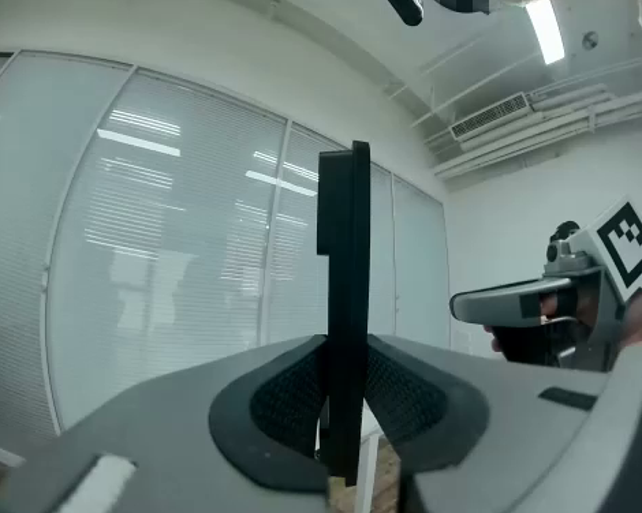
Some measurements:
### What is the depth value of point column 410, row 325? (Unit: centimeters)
169.1

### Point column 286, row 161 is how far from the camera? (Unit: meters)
1.239

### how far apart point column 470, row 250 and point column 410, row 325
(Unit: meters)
1.252

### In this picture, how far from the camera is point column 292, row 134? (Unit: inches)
50.4

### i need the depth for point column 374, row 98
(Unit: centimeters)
180.0

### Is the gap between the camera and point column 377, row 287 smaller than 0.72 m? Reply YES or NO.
NO.

